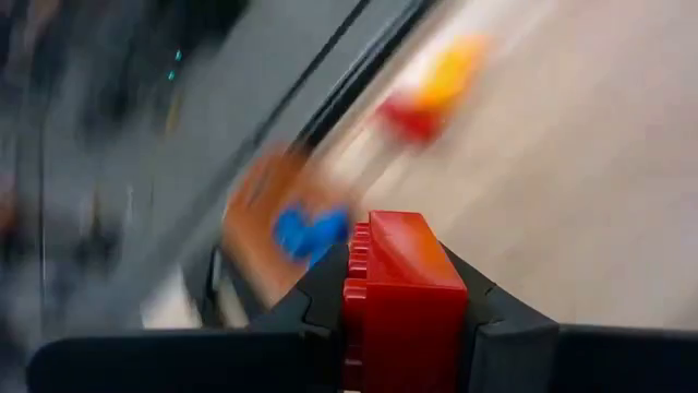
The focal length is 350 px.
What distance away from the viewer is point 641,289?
0.216m

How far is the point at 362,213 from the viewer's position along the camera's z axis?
342 mm

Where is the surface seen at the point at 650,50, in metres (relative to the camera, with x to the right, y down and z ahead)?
(0.221, -0.110, 0.258)

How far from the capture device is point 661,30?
260mm

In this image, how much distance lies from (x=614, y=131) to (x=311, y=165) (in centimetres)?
27.7

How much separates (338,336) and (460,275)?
0.107ft

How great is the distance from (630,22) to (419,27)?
0.189m

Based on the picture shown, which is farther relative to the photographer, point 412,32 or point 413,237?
point 412,32

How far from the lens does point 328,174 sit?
381 mm

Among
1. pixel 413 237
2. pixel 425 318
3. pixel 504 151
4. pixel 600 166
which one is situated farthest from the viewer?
pixel 504 151

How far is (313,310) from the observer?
0.065 m

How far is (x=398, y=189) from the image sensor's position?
0.330 meters

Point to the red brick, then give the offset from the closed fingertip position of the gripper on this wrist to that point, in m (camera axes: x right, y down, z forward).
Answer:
(402, 300), offset (0.000, 0.000, -0.043)

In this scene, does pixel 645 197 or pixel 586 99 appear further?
pixel 586 99

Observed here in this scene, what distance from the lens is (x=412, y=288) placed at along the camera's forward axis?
66 mm

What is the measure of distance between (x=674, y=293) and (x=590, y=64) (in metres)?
0.177

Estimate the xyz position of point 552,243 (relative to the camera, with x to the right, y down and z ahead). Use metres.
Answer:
(0.143, 0.031, 0.249)

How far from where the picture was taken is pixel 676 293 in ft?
0.680
